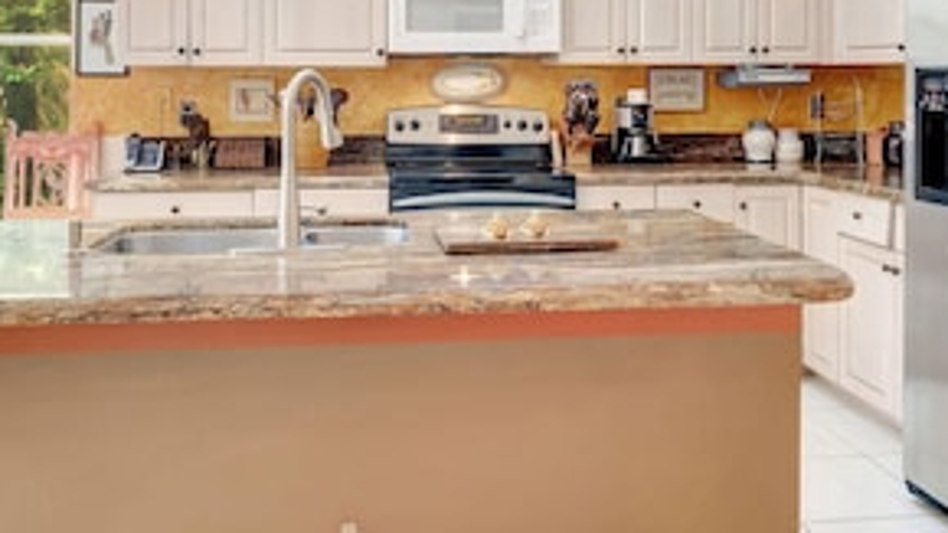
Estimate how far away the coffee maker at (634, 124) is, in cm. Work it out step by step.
Edge pixels: (635, 87), (634, 161)
Physical span ~ 34.8 cm
Apparent span = sqrt((635 - 634)**2 + (161 - 87)**2) = 74 px
Focal length ~ 1040 px
Depth = focal length * physical span / apparent span = 1040 * 34.8 / 74 = 489.1 cm
